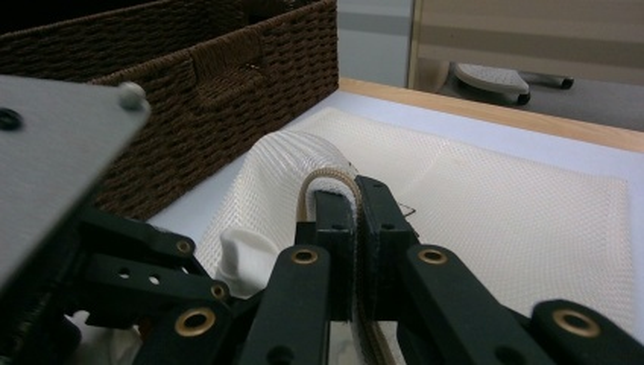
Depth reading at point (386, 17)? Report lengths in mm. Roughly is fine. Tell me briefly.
1337mm.
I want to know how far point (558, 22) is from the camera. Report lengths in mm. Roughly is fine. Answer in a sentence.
I'd estimate 1064mm.
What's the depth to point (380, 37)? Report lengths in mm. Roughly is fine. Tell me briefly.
1393mm, roughly.
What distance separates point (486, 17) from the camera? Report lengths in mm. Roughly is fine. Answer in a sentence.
I'd estimate 1165mm.
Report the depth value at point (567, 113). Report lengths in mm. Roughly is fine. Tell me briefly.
1483mm or so.
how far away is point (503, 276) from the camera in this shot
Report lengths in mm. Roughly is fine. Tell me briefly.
211mm or so.
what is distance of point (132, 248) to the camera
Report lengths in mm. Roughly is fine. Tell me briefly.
Estimated at 124mm.
